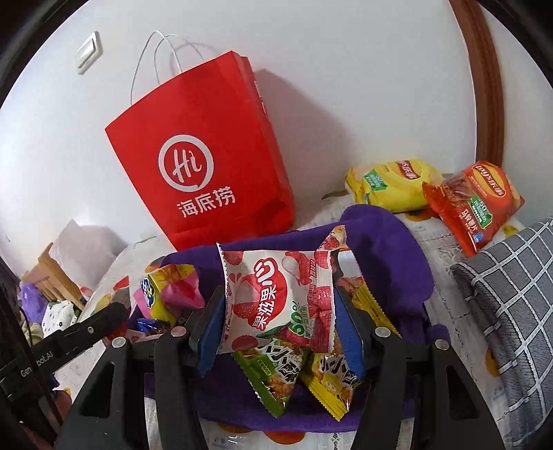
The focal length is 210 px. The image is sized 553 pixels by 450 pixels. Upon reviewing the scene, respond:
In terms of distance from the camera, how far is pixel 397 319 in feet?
0.488

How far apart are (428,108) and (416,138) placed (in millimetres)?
72

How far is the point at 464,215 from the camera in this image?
18.5 cm

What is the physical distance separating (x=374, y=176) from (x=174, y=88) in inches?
11.87

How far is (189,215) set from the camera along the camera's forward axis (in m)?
0.307

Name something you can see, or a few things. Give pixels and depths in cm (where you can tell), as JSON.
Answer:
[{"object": "yellow chip bag", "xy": [394, 183], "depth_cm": 27.5}, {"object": "orange chip bag", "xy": [480, 204]}, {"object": "grey checked cushion", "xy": [511, 298]}]

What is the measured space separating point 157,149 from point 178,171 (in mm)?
46

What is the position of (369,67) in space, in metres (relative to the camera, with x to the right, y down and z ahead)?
(0.150, -0.285, 0.253)

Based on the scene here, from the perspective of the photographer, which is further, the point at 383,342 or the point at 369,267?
the point at 369,267

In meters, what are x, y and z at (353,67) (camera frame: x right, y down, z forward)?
(0.121, -0.279, 0.258)

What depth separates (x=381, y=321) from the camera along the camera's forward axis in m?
0.133

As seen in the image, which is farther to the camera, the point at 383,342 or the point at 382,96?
the point at 382,96

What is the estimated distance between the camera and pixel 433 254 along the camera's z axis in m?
0.208

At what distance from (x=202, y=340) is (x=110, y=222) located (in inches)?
23.74

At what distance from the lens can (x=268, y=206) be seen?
0.978ft

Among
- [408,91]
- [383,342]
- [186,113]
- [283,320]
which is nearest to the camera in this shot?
[383,342]

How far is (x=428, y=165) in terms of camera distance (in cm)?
29.1

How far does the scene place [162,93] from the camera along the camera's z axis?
0.630ft
